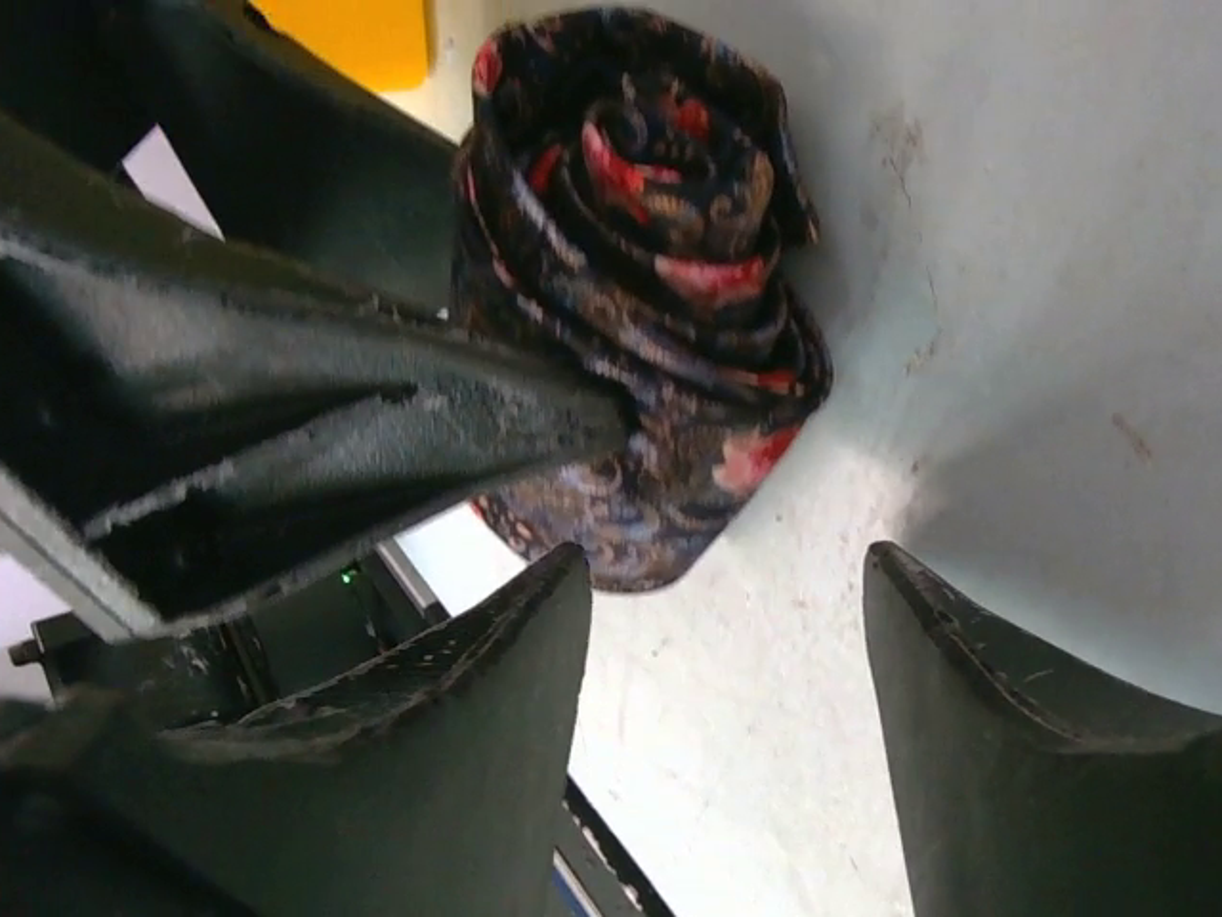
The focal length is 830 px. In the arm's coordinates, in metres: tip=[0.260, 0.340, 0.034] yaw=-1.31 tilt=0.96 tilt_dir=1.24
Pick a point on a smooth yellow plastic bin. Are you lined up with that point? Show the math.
Smooth yellow plastic bin: pixel (363, 37)
Where the gripper would land if lowered straight down: (825, 513)
Offset right in the picture ≈ -0.145 m
Offset up in the picture ≈ 0.093 m
Picture right, in the arm's axes = (cos(yaw), sin(yaw)) = (cos(-1.31), sin(-1.31)) = (0.258, -0.966)
Picture up, in the arm's axes = (-sin(yaw), cos(yaw)) = (0.966, 0.258)
Move = offset right * picture right + offset up * picture up = -0.145 * (0.258, -0.966) + 0.093 * (0.966, 0.258) = (0.052, 0.164) m
Target = tip + move = (0.260, 0.340) + (0.052, 0.164) = (0.312, 0.504) m
Distance to move = sqrt(0.052^2 + 0.164^2) = 0.172 m
Lined up (within 0.02 m)? 0.172 >= 0.02, so no
